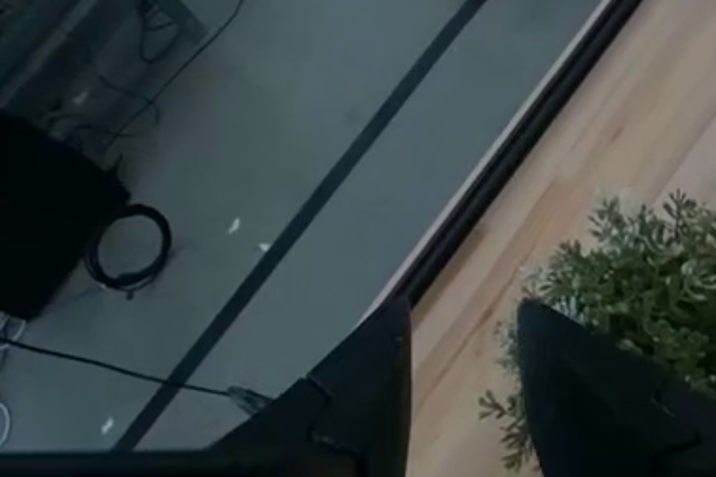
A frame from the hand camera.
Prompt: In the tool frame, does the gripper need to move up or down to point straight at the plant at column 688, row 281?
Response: down

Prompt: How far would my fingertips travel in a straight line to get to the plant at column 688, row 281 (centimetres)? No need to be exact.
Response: about 20 centimeters

